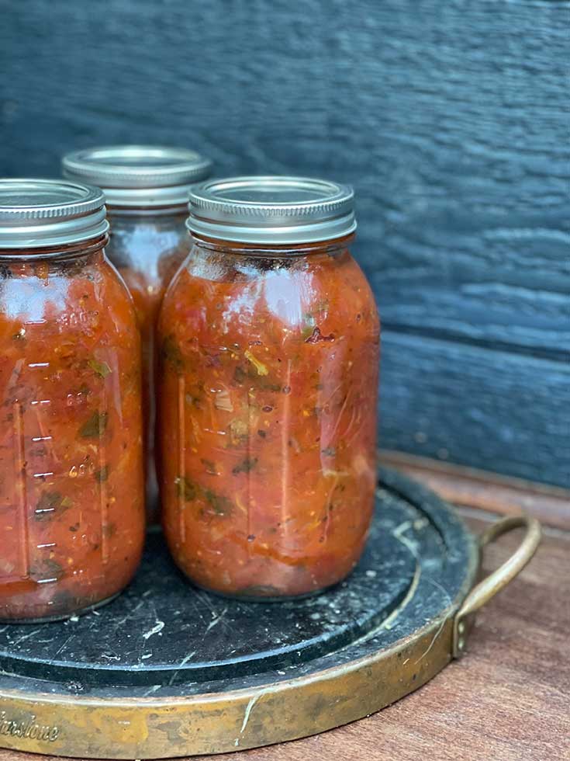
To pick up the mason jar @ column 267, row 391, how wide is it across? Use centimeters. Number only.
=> 9.2
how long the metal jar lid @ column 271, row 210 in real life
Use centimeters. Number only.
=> 6.9
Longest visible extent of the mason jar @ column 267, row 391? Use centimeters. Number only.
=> 18.0
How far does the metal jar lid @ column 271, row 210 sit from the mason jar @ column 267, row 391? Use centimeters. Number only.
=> 7.7
